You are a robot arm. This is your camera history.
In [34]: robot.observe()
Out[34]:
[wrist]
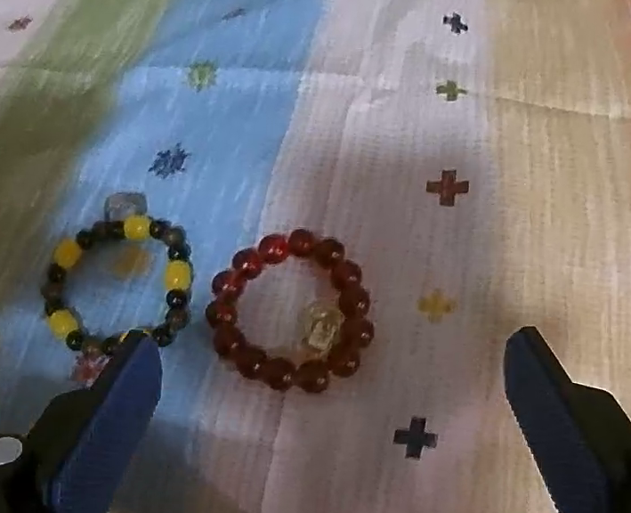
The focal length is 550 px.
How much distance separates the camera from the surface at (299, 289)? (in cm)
23.4
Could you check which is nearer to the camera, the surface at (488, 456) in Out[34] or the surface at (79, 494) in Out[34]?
surface at (79, 494) in Out[34]
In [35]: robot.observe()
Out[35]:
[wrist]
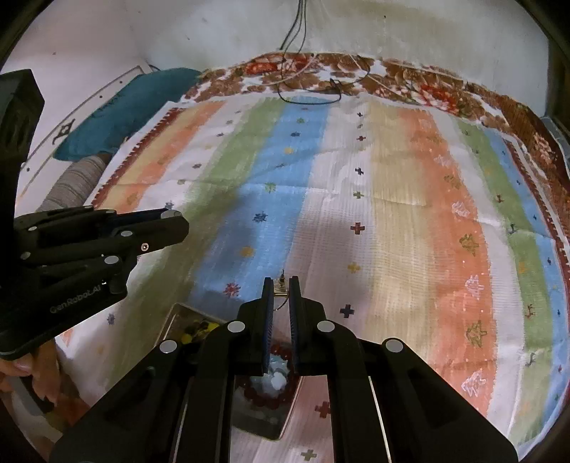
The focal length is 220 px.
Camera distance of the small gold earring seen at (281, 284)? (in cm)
25.6
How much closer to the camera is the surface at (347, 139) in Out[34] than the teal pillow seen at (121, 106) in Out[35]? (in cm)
28.7
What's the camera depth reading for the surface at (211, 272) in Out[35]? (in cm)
28.0
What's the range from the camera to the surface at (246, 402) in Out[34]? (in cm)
21.6
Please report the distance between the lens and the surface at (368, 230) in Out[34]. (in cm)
24.4
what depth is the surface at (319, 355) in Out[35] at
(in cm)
6.8
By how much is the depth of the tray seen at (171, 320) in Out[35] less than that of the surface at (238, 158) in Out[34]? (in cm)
8.3
